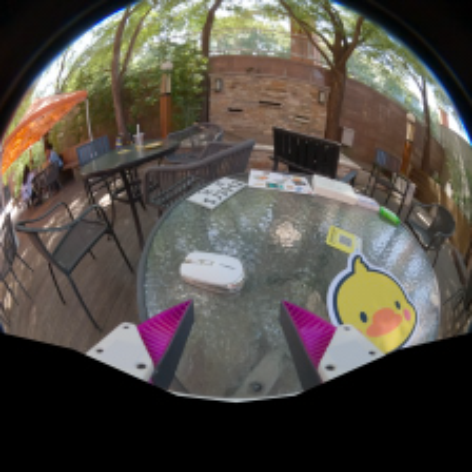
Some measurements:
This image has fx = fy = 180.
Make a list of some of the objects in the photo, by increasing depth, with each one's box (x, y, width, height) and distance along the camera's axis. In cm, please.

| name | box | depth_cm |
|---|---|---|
| white computer mouse | [179, 251, 65, 42] | 26.4 |
| yellow card | [327, 225, 35, 28] | 37.0 |
| green marker | [379, 206, 21, 19] | 47.8 |
| black and white paper | [188, 177, 59, 32] | 51.7 |
| black metal chair | [143, 139, 112, 76] | 83.1 |
| black metal chair | [272, 126, 69, 53] | 102.3 |

